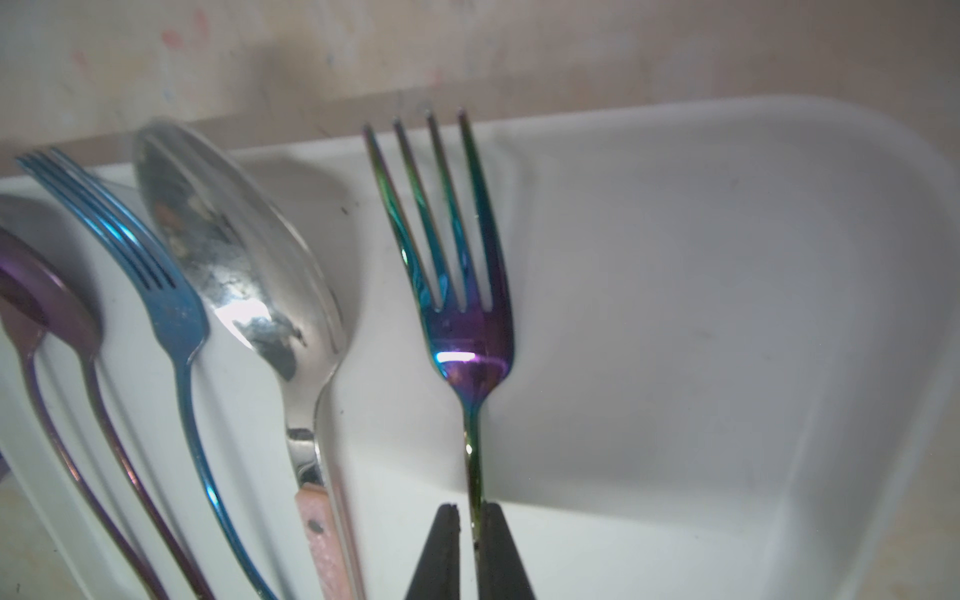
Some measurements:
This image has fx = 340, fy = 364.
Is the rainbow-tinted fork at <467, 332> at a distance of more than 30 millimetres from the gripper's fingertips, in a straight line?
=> Yep.
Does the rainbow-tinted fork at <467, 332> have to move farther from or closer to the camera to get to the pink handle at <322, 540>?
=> Farther.
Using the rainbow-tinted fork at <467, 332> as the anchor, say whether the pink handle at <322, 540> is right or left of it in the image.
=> Left.
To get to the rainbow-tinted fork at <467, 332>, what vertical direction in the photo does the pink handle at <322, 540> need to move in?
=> Up.
